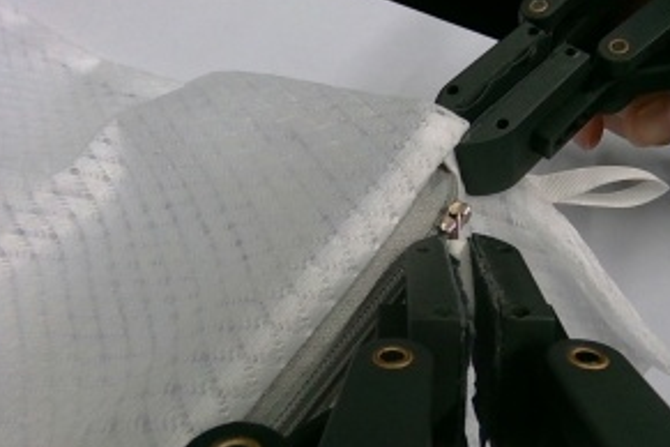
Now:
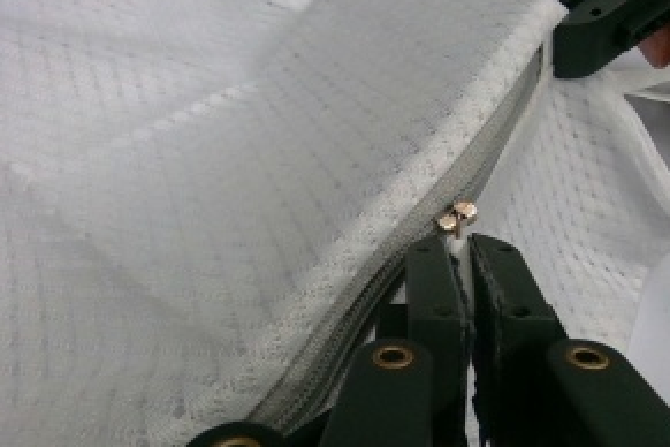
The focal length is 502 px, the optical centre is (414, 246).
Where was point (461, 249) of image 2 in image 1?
on the gripper
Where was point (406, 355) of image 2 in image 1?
on the gripper
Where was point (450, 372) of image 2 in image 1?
on the gripper
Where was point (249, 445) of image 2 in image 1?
on the gripper
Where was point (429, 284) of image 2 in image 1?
on the gripper
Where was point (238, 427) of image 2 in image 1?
on the gripper
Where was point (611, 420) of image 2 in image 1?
on the gripper
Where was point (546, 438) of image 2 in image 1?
on the gripper
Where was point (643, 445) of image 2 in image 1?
on the gripper
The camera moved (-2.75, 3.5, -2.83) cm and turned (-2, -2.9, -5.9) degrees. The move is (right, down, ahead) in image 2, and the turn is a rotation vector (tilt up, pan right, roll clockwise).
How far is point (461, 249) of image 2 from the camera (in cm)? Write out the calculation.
Match in image 1: it moves with the camera, so can't triangulate
Depth by eye ≈ 11.0 cm
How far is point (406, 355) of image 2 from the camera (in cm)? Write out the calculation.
Match in image 1: it moves with the camera, so can't triangulate
Depth by eye ≈ 7.0 cm
